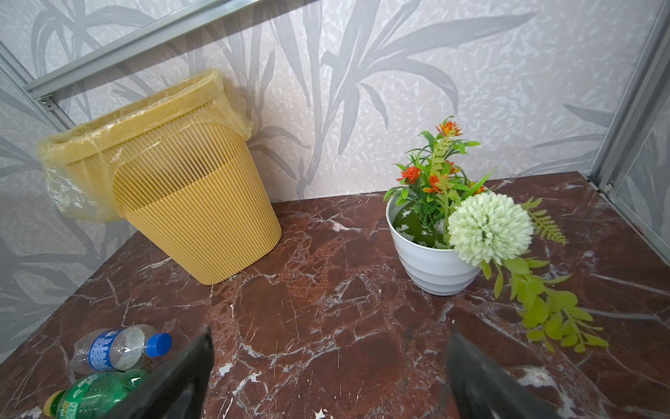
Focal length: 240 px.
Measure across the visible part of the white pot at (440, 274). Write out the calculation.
Physical size: about 12.6 cm
Edge pixels: (389, 226), (463, 289)
Size in the image = sqrt((463 - 389)^2 + (289 - 226)^2) = 97 px
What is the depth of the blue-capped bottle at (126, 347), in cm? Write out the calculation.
Physical size: about 15.5 cm
Edge pixels: (73, 354), (171, 342)
Size in the image = sqrt((171 - 73)^2 + (354 - 342)^2) = 99 px
Depth = focal length * physical size / size in the image = 240 * 15.5 / 99 = 37.6 cm
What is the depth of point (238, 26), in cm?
42.4
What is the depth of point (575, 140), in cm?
41.2
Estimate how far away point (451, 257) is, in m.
0.25
